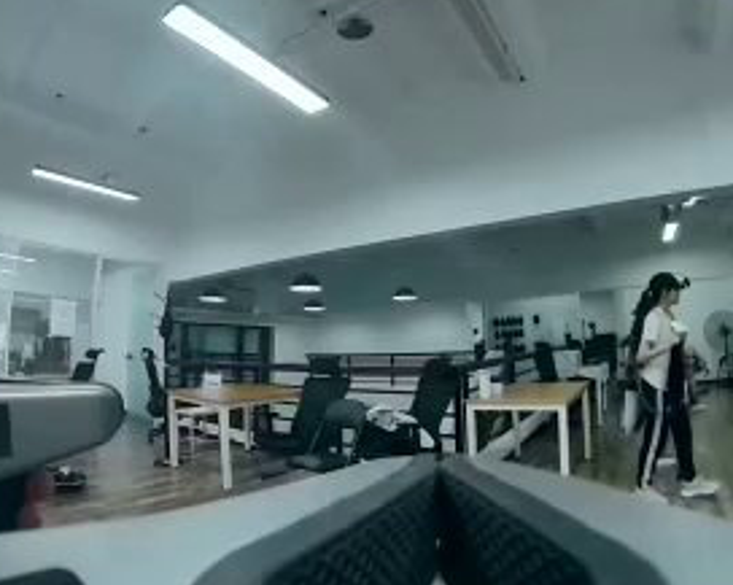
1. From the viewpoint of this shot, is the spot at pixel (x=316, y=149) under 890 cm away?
Yes.
